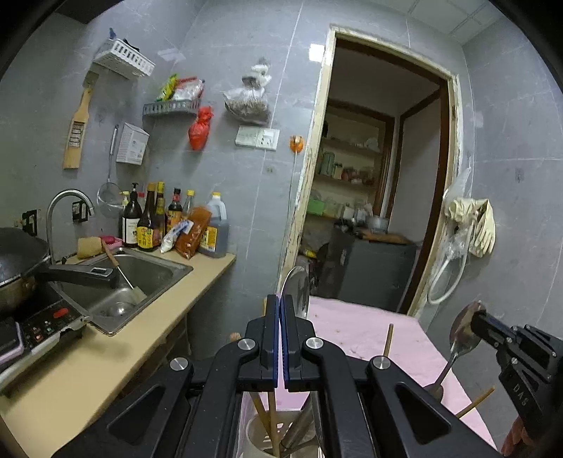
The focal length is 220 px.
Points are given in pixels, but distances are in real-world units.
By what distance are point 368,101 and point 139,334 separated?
8.072 ft

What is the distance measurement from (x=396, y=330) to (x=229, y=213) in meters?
0.760

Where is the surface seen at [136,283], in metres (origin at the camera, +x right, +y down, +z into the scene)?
(-0.518, 0.138, 0.662)

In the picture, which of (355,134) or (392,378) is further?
(355,134)

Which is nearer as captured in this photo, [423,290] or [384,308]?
[423,290]

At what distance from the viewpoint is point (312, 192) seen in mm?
2130

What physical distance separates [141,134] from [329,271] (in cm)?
145.3

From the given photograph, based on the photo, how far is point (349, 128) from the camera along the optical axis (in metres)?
1.946

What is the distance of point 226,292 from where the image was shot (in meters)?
0.967

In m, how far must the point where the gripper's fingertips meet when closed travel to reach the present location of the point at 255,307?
0.885

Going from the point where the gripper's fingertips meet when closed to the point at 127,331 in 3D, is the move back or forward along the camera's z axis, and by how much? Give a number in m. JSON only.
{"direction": "forward", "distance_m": 0.205}

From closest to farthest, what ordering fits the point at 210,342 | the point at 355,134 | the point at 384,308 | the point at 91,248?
the point at 91,248
the point at 210,342
the point at 384,308
the point at 355,134

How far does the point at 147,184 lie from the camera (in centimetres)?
89.6

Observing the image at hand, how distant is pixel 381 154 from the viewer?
6.164ft

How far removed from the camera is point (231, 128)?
798mm

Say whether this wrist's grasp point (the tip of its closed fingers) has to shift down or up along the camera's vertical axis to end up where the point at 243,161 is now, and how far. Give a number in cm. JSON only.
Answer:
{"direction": "up", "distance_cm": 37.8}

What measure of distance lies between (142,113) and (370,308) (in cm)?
120.9

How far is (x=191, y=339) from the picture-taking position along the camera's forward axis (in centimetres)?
104.9

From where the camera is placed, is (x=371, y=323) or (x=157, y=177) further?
(x=157, y=177)

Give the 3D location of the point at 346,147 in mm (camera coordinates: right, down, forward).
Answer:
(688, -995, 1964)

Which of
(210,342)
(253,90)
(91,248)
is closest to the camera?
(91,248)

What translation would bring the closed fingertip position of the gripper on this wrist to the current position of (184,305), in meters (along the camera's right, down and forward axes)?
(-0.231, 0.114, 0.358)

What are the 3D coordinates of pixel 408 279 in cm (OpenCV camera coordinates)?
(88.1, 23.1, 126.7)

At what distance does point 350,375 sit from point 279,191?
0.831 metres

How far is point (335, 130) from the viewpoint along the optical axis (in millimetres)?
1962

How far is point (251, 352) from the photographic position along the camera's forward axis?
0.243ft

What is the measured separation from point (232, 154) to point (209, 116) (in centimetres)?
20.1
